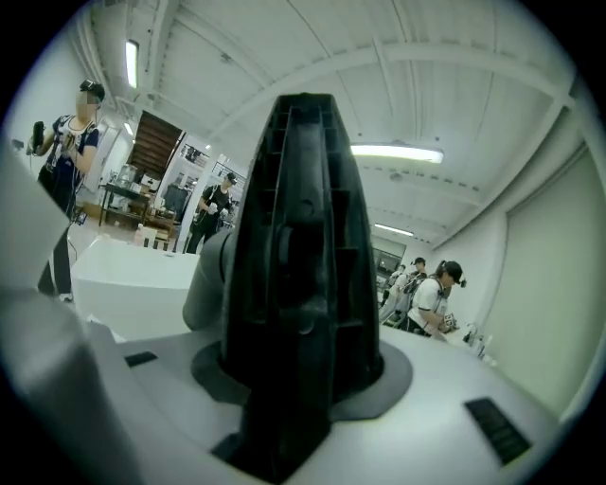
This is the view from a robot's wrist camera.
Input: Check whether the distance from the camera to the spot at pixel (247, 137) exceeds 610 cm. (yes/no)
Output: no
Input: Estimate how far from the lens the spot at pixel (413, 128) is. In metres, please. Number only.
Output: 1.176
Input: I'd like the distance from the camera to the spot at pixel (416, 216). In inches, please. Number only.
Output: 131.8
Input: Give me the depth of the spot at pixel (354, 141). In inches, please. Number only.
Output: 74.5
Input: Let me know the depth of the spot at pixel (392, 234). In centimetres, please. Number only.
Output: 452.3
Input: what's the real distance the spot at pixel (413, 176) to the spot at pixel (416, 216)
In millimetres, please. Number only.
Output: 1909
